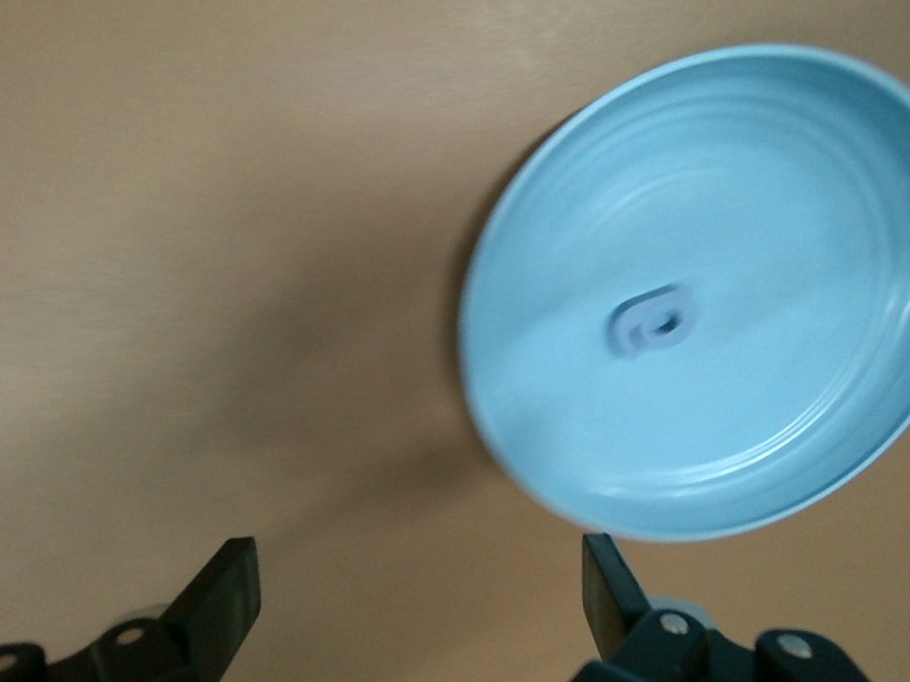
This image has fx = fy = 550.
- So if I just push forward from here, do I pass within 50 millimeters of the blue plate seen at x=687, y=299?
[A] No
[B] Yes
- [A] No
- I need the approach-axis distance from the fingertips to the blue plate.
[A] 69 millimeters
[B] 113 millimeters
- [A] 69 millimeters
